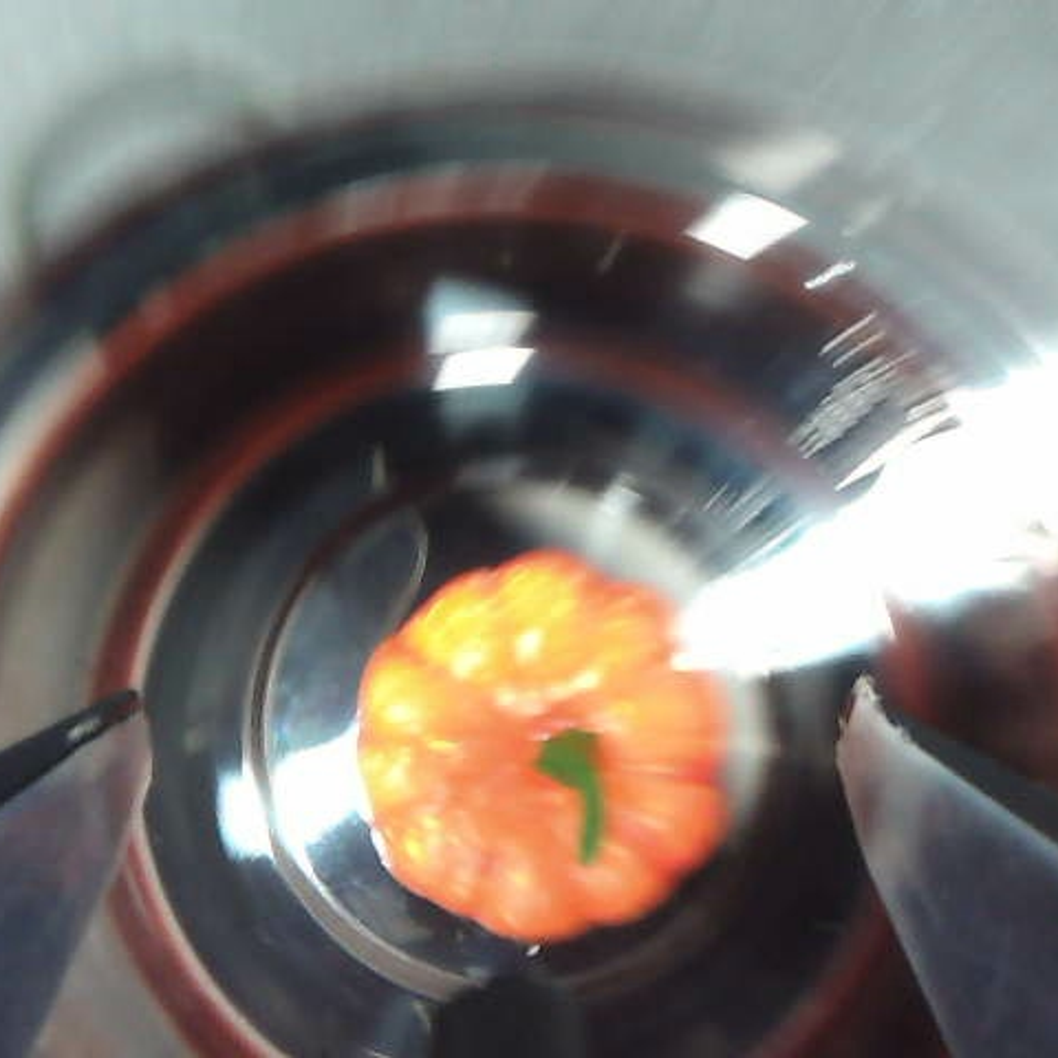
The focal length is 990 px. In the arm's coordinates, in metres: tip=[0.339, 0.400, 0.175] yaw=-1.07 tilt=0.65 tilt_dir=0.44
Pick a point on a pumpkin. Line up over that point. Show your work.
Pumpkin: pixel (543, 743)
Spot straight below the gripper: (482, 744)
Gap right in the image: about 0.012 m
Gap up in the image: about 0.000 m
Image right, in the arm's axes = (cos(yaw), sin(yaw)) = (cos(-1.07), sin(-1.07)) = (0.480, -0.877)
Image up, in the arm's axes = (-sin(yaw), cos(yaw)) = (0.877, 0.480)
Move = gap right * image right + gap up * image up = 0.012 * (0.480, -0.877) + 0.000 * (0.877, 0.480) = (0.006, -0.011) m
Target = tip + move = (0.339, 0.400) + (0.006, -0.011) = (0.345, 0.389) m
Length of the move = sqrt(0.006^2 + (-0.011)^2) = 0.013 m
Lined up already (within 0.02 m)? 0.013 < 0.02, so yes
